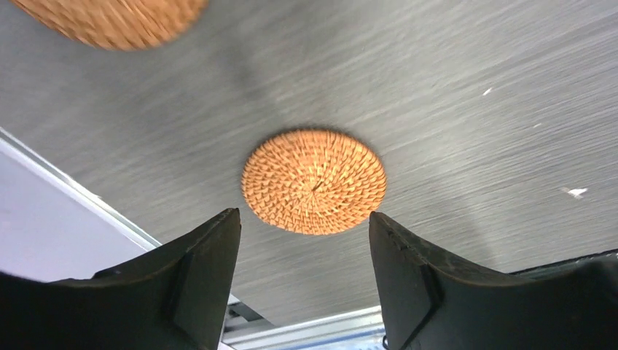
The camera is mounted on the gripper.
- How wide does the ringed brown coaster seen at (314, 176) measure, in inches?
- It's about 3.9 inches across.
